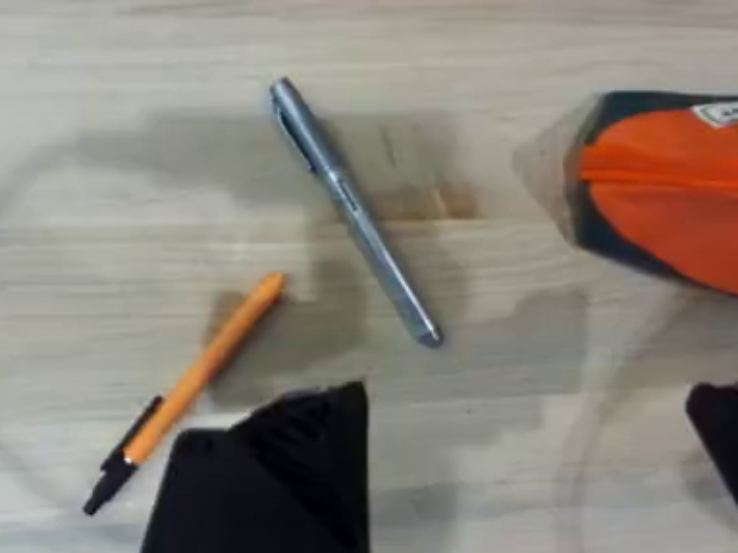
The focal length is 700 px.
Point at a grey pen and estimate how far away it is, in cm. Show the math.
Location: (353, 210)
Opposite edges: (275, 84), (439, 345)
Apparent span = sqrt((439 - 275)**2 + (345 - 84)**2) = 308 px
Actual span ~ 14.3 cm
Depth = focal length * actual span / apparent span = 700 * 14.3 / 308 = 32.5 cm
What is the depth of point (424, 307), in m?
0.343
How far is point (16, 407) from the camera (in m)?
0.325
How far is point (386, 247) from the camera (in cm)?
33.3
